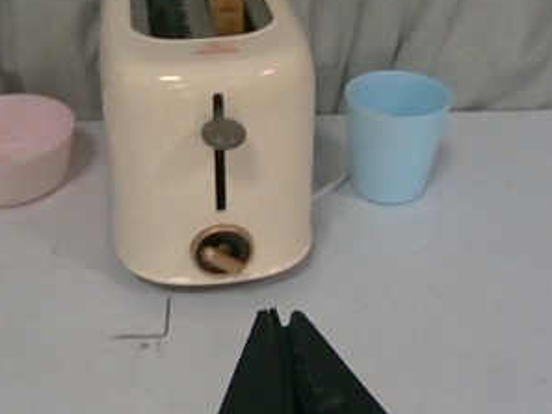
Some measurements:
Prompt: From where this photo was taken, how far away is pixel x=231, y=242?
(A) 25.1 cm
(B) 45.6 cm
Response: (B) 45.6 cm

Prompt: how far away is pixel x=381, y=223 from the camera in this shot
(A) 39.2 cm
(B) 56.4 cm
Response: (B) 56.4 cm

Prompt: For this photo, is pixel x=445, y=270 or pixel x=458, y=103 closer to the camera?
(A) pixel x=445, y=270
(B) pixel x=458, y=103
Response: (A) pixel x=445, y=270

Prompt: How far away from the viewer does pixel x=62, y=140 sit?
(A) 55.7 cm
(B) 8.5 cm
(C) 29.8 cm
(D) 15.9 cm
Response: (A) 55.7 cm

